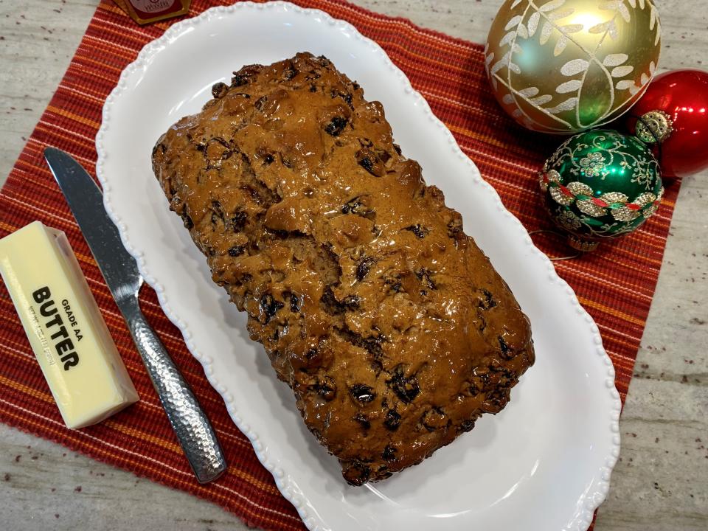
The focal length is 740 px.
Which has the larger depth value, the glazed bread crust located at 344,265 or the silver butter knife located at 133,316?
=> The silver butter knife.
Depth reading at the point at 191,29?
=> 476 millimetres.
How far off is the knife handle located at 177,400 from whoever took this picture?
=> 458 millimetres.
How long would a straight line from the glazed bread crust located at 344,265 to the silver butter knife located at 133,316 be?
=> 170 millimetres.
